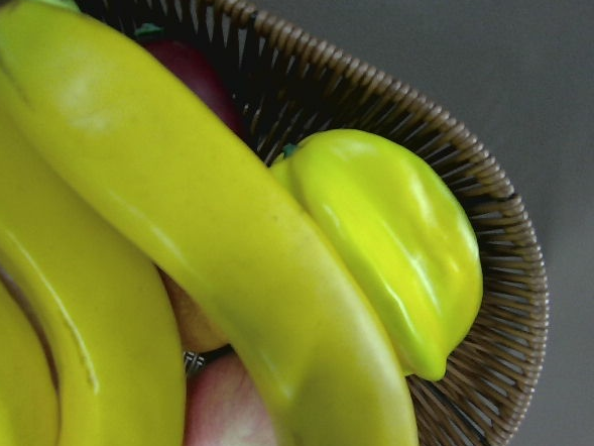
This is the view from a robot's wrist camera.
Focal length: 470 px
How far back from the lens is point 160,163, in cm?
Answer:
10cm
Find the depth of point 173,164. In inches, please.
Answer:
4in
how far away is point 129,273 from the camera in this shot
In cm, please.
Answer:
14cm
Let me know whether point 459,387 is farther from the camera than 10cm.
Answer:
yes
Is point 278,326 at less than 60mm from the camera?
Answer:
no
